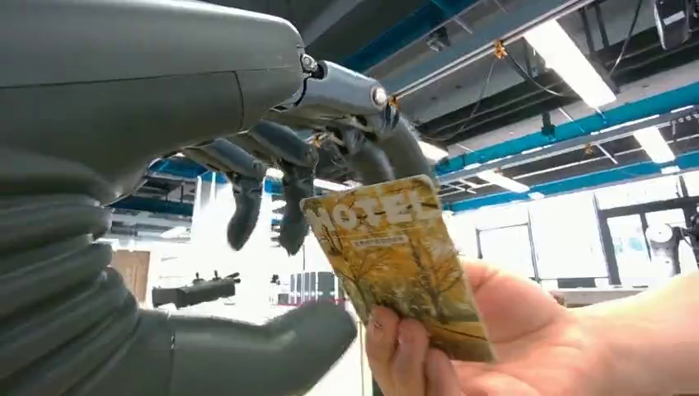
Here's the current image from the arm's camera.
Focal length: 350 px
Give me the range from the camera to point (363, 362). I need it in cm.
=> 49.5 cm
